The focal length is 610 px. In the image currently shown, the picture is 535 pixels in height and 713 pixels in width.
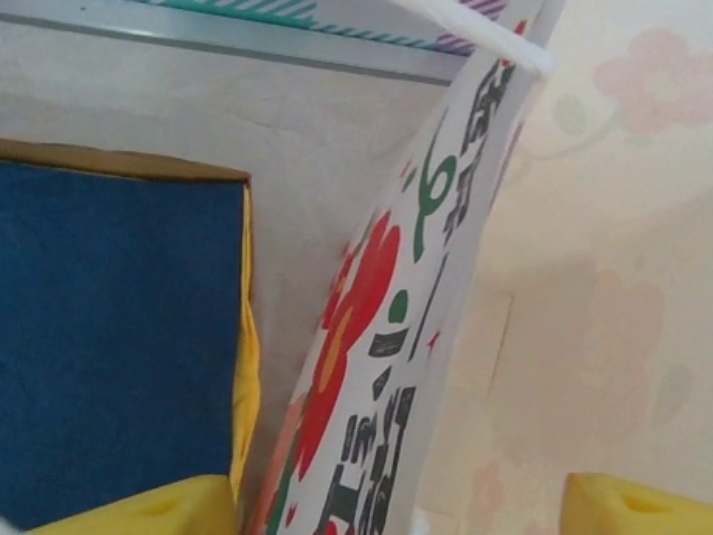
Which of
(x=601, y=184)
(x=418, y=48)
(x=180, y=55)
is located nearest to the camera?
(x=601, y=184)

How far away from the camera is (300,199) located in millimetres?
361

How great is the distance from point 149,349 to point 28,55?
0.19 m

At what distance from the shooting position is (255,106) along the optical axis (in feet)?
1.21

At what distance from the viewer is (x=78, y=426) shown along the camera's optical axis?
0.886ft

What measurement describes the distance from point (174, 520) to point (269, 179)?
0.973 feet

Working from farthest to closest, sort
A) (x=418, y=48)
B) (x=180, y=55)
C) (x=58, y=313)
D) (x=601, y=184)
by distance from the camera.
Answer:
(x=418, y=48)
(x=180, y=55)
(x=58, y=313)
(x=601, y=184)

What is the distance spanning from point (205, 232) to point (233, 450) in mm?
103

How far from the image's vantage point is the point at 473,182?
0.352ft

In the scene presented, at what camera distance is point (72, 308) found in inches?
11.03

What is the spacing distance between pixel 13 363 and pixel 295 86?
8.58 inches

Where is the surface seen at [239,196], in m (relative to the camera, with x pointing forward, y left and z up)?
(0.299, 0.056, 0.034)

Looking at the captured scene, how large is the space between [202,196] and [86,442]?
12.2cm

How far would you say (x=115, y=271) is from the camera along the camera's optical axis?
0.945 ft

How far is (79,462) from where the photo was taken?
0.875 feet

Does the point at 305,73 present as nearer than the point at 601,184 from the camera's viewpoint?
No

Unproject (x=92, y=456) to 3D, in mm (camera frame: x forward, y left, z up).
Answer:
(268, 114, -82)

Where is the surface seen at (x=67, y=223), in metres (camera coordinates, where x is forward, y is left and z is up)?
(0.288, 0.132, 0.020)

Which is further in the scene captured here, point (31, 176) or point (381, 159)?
point (381, 159)

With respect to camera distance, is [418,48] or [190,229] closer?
[190,229]

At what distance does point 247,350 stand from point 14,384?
9.9cm

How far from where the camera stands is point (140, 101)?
13.86 inches

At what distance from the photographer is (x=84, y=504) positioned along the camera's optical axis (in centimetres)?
26.3
